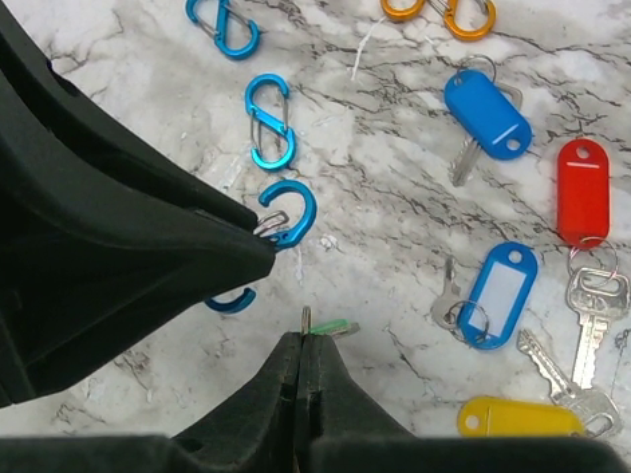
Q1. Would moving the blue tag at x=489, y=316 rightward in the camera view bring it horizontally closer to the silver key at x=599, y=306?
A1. yes

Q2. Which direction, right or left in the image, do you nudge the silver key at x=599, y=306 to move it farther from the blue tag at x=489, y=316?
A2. right

